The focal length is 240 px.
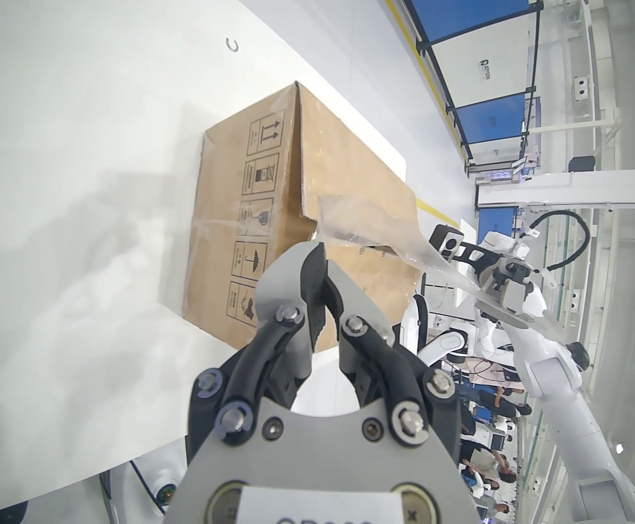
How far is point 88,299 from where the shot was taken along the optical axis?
215 mm

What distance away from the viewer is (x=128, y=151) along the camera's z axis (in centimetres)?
23.1

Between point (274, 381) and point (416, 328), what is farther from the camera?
point (416, 328)

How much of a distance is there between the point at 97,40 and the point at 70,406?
35.1 centimetres

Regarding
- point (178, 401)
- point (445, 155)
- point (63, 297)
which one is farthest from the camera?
point (445, 155)

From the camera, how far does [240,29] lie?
0.309m

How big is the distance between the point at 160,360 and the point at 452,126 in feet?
15.206

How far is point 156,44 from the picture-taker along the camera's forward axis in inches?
9.34

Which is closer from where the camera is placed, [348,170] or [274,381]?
[274,381]

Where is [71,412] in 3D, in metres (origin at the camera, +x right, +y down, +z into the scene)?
(-0.244, 0.145, 0.206)

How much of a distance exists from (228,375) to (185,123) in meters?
0.309

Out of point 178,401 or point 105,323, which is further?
point 178,401

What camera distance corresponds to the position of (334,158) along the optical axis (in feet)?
0.729

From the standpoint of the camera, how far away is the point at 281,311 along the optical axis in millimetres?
92

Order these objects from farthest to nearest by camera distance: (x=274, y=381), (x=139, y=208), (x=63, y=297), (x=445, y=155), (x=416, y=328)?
(x=445, y=155) → (x=416, y=328) → (x=139, y=208) → (x=63, y=297) → (x=274, y=381)

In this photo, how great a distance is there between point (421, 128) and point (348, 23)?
1492 millimetres

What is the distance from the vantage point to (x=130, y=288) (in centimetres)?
24.1

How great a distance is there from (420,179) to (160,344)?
295.2cm

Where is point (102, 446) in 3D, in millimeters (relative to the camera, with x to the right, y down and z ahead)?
(-233, 193, 226)

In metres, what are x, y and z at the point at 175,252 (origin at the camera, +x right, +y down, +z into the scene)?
(-0.175, -0.011, 0.273)

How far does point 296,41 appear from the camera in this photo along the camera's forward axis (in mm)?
1147

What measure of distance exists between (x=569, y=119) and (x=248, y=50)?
6.778m

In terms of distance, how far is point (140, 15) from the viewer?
8.70 inches
